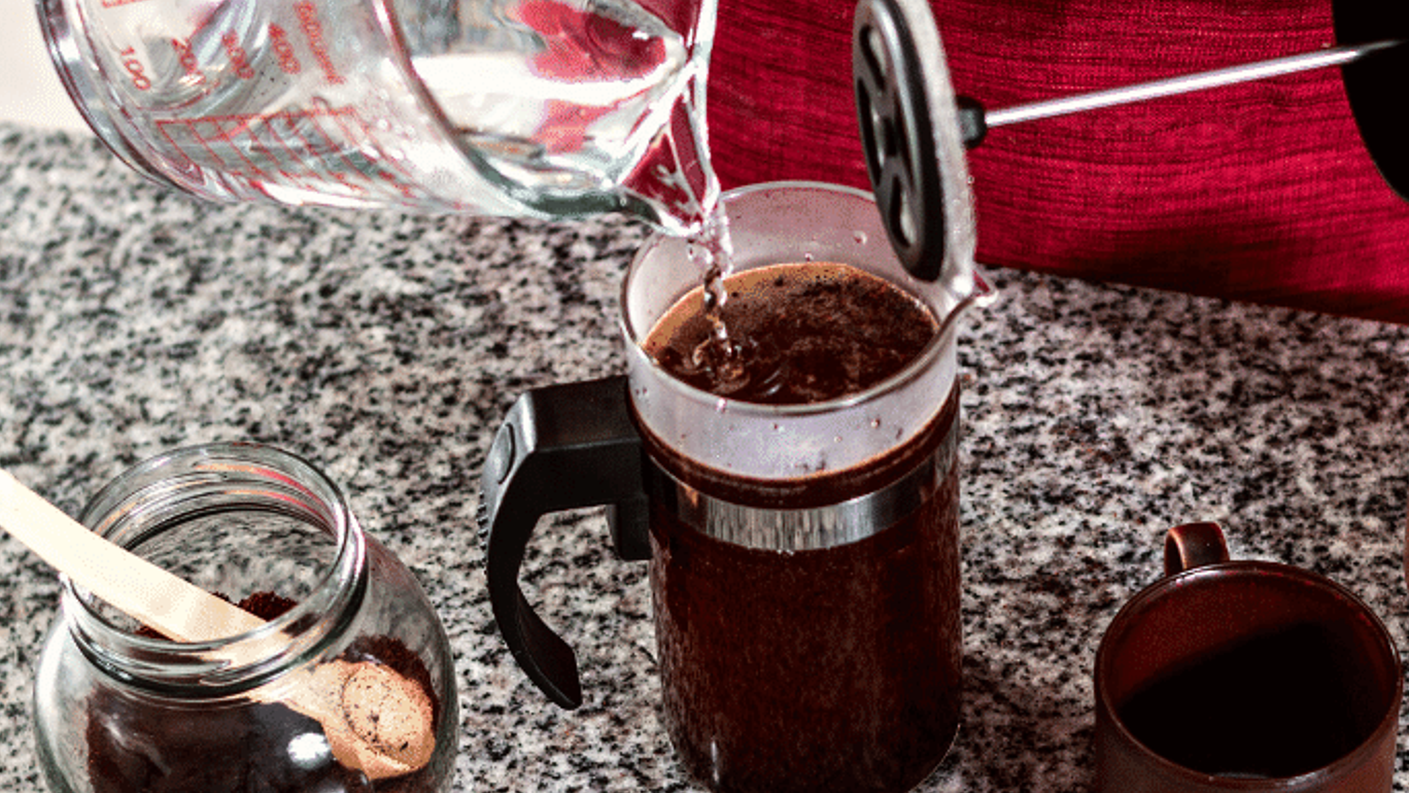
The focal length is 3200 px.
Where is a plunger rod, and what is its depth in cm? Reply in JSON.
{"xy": [1173, 85], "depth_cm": 73.3}
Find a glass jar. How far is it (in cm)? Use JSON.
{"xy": [250, 717], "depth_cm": 73.2}
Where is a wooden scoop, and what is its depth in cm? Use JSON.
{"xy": [192, 612], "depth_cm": 73.2}
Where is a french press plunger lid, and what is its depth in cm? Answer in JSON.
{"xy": [1383, 56], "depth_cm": 77.2}
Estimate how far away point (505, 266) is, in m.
0.962
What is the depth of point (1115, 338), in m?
0.932
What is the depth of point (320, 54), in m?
0.726
